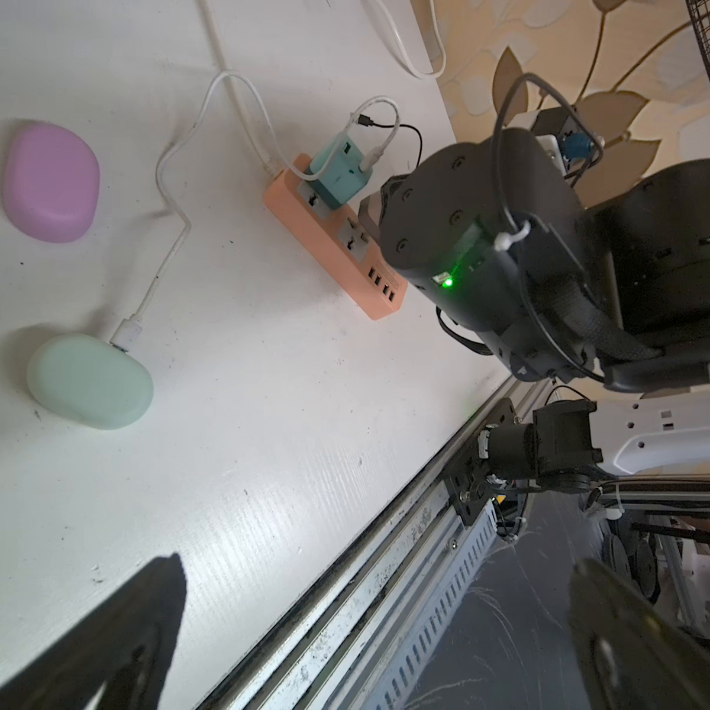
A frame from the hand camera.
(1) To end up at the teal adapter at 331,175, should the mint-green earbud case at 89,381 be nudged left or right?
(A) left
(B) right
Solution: (B) right
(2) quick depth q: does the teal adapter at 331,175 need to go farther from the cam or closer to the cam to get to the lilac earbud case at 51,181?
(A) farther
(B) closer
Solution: (B) closer
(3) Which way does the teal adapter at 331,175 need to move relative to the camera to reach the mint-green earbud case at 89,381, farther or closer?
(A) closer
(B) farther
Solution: (A) closer
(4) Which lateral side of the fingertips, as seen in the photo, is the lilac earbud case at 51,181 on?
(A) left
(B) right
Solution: (A) left
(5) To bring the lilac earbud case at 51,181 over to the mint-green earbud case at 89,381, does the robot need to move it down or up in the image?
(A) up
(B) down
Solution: (B) down
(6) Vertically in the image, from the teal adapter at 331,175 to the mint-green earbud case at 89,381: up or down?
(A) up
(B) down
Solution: (B) down
